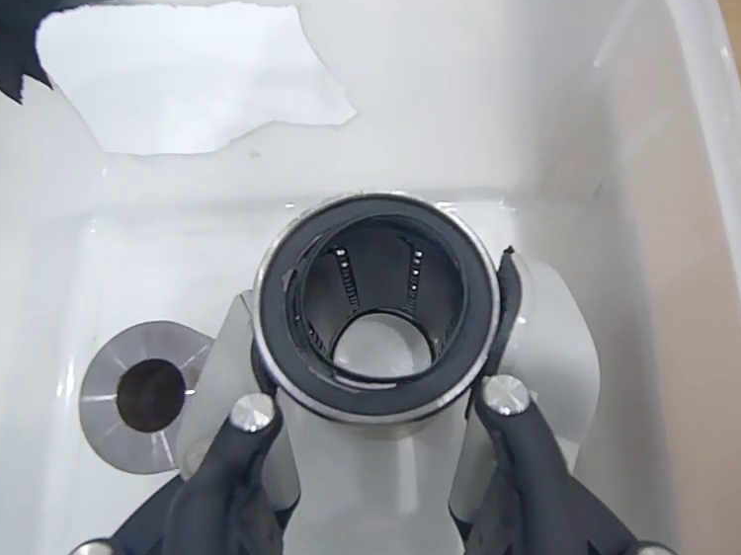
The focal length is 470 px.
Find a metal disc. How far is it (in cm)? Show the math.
Pixel: (155, 359)
Opposite edges: (117, 467), (159, 320)
Span in the image = sqrt((159 - 117)^2 + (467 - 320)^2) = 153 px
True span: about 3.7 cm
Distance from the camera = focal length * true span / span in the image = 470 * 3.7 / 153 = 11.4 cm
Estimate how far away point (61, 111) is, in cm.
12.8
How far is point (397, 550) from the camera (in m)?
0.152
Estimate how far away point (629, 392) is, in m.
0.109
